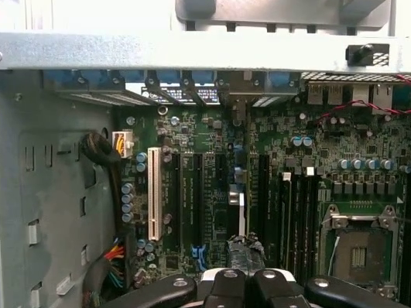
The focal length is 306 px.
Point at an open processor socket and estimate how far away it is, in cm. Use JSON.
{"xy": [359, 254], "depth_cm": 29.6}
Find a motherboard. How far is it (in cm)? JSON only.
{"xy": [354, 162], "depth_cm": 28.7}
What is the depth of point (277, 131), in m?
0.288
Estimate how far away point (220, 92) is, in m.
0.187
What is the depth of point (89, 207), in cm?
24.4
